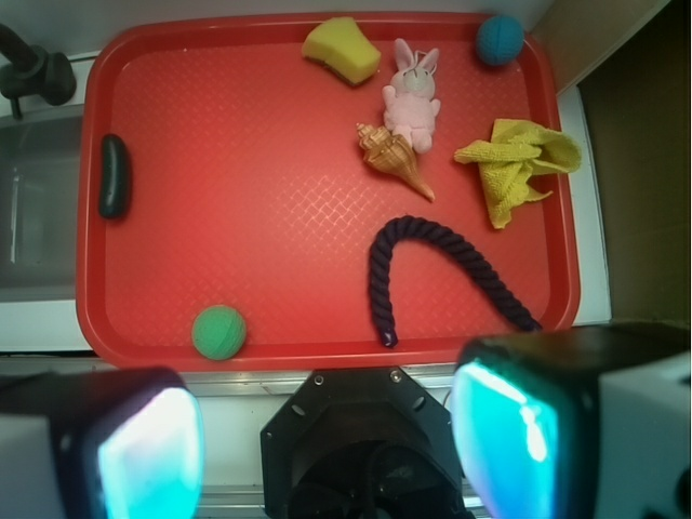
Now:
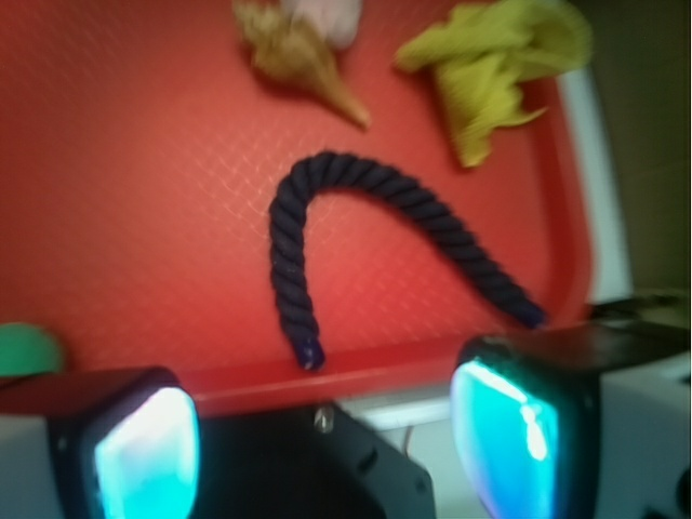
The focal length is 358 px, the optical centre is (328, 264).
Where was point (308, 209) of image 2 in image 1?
[393, 250]
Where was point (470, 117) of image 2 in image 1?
[500, 200]
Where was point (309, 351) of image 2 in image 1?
[389, 336]
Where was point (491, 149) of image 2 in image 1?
[512, 218]
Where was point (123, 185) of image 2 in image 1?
[282, 227]
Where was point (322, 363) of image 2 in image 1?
[396, 344]
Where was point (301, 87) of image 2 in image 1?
[393, 174]
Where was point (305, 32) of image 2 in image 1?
[401, 145]
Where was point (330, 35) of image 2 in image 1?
[415, 146]
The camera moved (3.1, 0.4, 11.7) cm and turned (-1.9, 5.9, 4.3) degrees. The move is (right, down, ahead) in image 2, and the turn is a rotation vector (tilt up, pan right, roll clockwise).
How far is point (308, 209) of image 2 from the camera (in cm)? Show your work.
Same point in image 1: (393, 250)
Lens distortion: small
With the camera's turn undone = (393, 250) rotated by (1.9, -5.9, -4.3) degrees = (354, 235)
Parallax in x = 354 - 308 = 46 px
Pixels from centre = 354 - 328 = 26 px
Depth = (focal length * move right - pixels from centre * move ahead) / parallax = (358 * 3.1 - 26 * 11.7) / 46 = (1109.8 - 304.2) / 46 = 805.6 / 46 = 17.5 cm
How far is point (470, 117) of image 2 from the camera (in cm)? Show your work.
Same point in image 1: (500, 200)
Lens distortion: small
With the camera's turn undone = (500, 200) rotated by (1.9, -5.9, -4.3) degrees = (452, 180)
Parallax in y = 180 - 117 = 63 px
Pixels from centre = 180 - 264 = -84 px
Depth = (focal length * move down - pixels from centre * move ahead) / parallax = (358 * 0.4 - (-84) * 11.7) / 63 = (143.2 - (-982.8)) / 63 = 1126 / 63 = 17.9 cm
